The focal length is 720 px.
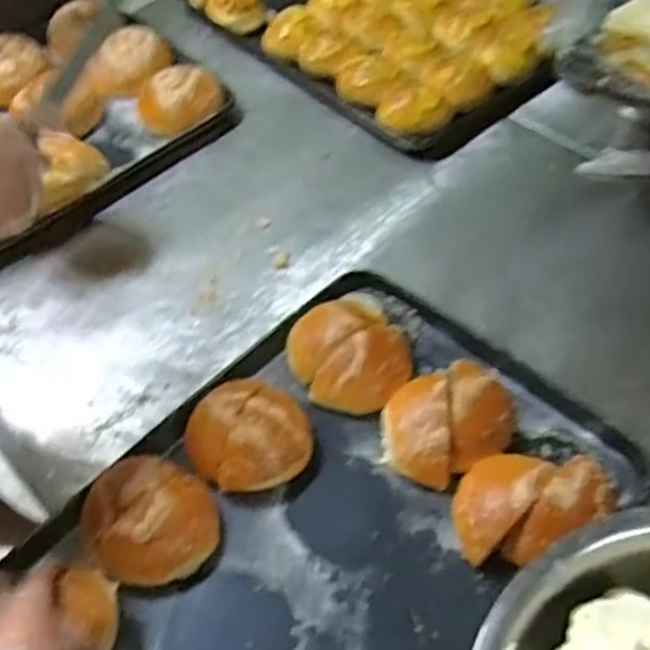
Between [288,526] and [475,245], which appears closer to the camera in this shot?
[288,526]

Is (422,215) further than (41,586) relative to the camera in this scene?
Yes

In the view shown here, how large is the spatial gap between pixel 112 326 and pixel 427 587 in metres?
0.469

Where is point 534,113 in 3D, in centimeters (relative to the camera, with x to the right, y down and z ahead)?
(29.7, -30.0, 103.1)

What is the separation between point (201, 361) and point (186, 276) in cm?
12.9

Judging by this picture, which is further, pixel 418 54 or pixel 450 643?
pixel 418 54

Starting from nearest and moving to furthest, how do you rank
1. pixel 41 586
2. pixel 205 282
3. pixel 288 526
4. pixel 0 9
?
pixel 41 586, pixel 288 526, pixel 205 282, pixel 0 9

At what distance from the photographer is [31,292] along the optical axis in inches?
35.55

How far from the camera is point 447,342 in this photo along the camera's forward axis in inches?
32.35

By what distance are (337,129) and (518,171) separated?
0.862 feet

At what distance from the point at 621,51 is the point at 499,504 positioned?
51.7 cm

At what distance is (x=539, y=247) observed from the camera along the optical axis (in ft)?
2.951

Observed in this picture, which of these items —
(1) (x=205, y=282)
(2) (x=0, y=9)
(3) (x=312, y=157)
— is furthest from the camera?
(2) (x=0, y=9)

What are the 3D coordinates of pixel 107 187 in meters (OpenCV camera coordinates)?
(-0.299, -0.190, 0.979)

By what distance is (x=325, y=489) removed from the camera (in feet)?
2.421

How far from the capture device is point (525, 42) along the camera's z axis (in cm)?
106.8

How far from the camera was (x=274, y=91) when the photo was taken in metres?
1.107

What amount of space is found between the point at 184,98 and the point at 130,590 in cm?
67.3

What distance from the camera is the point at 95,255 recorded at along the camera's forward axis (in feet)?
3.075

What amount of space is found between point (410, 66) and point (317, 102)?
0.476 feet

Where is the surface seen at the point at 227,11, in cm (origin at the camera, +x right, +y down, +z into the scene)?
(-16.2, -51.9, 118.3)

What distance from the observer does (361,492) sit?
737 mm

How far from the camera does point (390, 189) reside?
3.193ft
